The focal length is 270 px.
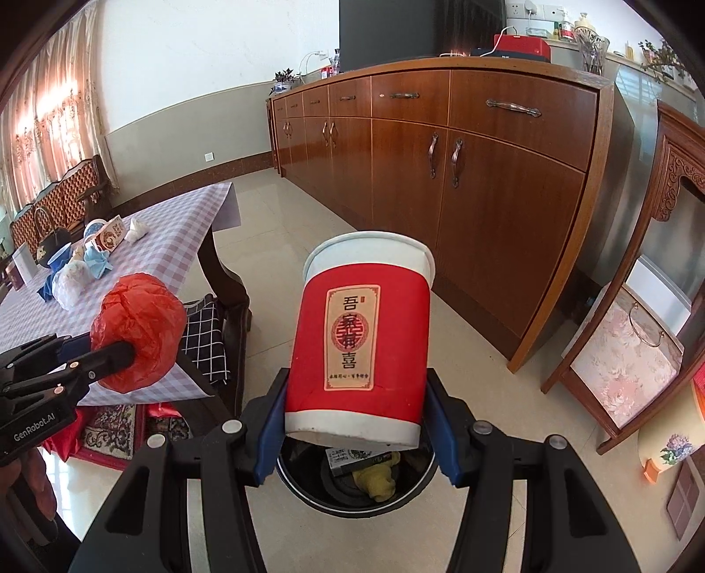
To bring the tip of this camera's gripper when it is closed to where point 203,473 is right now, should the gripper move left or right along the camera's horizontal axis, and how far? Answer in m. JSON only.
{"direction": "left", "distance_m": 0.041}

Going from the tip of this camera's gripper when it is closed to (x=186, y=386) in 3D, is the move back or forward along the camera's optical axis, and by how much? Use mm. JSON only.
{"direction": "forward", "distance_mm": 143}

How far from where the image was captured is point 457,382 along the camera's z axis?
2.170 ft

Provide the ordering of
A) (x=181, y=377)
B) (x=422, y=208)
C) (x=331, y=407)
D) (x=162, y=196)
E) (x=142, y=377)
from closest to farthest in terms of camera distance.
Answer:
(x=331, y=407) → (x=142, y=377) → (x=181, y=377) → (x=422, y=208) → (x=162, y=196)

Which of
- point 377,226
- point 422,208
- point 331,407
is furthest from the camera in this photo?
point 377,226

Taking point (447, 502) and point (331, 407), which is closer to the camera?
point (331, 407)

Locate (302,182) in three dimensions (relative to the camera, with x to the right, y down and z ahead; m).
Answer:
(-0.378, -0.863, 1.758)

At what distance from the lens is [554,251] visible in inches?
17.87

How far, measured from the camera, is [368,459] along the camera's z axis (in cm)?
48.4

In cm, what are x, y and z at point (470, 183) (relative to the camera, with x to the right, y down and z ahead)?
(29.0, -30.6, 59.4)

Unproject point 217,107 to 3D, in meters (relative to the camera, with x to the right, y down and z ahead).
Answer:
(-1.333, -1.895, 1.839)

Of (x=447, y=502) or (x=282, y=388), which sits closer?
(x=282, y=388)

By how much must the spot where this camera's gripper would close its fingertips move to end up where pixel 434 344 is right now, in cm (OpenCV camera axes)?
(22.9, 8.2, 63.4)

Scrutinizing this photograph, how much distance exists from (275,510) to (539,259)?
31.15 inches

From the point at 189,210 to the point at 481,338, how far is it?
0.844m

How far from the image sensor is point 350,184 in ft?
3.778

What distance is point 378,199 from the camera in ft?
3.305

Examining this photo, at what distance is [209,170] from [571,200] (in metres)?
2.892

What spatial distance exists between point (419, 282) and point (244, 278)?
1.050m

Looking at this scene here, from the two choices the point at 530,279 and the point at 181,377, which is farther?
the point at 530,279

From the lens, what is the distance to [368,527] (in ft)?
1.333

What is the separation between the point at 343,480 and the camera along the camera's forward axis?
487mm

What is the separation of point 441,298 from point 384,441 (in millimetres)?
875

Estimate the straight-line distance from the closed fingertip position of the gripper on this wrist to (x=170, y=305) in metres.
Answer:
0.131

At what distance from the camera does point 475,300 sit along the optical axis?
752 mm

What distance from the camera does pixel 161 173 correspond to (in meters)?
1.955

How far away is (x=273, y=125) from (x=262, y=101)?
0.486 m
